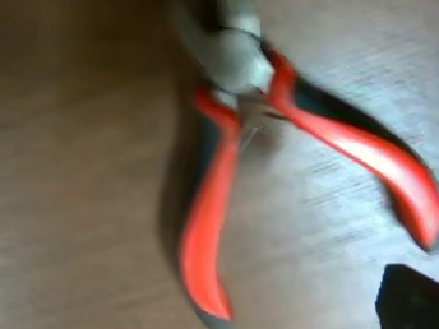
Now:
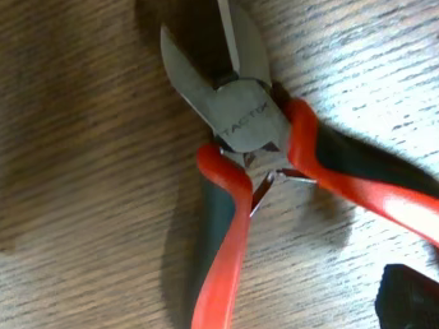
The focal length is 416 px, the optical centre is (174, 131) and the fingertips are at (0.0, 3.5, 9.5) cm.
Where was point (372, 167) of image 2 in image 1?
[340, 114]
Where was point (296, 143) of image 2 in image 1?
[278, 89]
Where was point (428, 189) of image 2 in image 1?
[385, 136]
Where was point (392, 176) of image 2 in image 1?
[357, 122]
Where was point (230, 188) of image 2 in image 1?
[222, 127]
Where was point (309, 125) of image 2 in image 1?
[288, 75]
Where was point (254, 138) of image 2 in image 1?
[244, 82]
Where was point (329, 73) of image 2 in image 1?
[304, 34]
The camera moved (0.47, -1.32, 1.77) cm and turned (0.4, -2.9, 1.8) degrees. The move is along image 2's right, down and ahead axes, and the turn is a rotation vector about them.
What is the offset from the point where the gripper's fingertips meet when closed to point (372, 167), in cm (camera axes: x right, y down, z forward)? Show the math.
In image 1: (340, 114)
Lens distortion: small
Without the rotation = (340, 114) rotated by (-0.4, 2.9, -1.8) degrees = (364, 111)
Shift in y = 111 - 167 = -56 px
Pixels from centre = 111 - 131 = -20 px
Depth = (focal length · move down - pixels from centre · move ahead) / shift = (416 · (-1.32) - (-20) · 1.77) / (-56) = (-549.12 - (-35.4)) / (-56) = -513.72 / (-56) = 9.2 cm
Right of the camera = (x - centre x) · depth / focal length = (372 - 174) · 9.2 / 416 = 4.4 cm
Down from the camera = (y - centre y) · depth / focal length = (167 - 131) · 9.2 / 416 = 0.8 cm
From the fingertips = (right, down, depth) - fingertips = (4.4, 0.8, 9.2) - (0.0, 3.5, 9.5) = (4.4, -2.7, -0.3) cm
Would closing now pinch that exact spot? no
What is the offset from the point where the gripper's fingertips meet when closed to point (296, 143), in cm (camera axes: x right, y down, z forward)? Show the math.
In image 1: (278, 89)
Lens distortion: small
Without the rotation = (278, 89) rotated by (-0.4, 2.9, -1.8) degrees = (299, 88)
Shift in y = 88 - 143 = -55 px
Pixels from centre = 88 - 131 = -43 px
Depth = (focal length · move down - pixels from centre · move ahead) / shift = (416 · (-1.32) - (-43) · 1.77) / (-55) = (-549.12 - (-76.11)) / (-55) = -473.01 / (-55) = 8.6 cm
Right of the camera = (x - centre x) · depth / focal length = (296 - 174) · 8.6 / 416 = 2.5 cm
Down from the camera = (y - centre y) · depth / focal length = (143 - 131) · 8.6 / 416 = 0.2 cm
From the fingertips = (right, down, depth) - fingertips = (2.5, 0.2, 8.6) - (0.0, 3.5, 9.5) = (2.5, -3.3, -0.9) cm
Would closing now pinch that exact spot? no
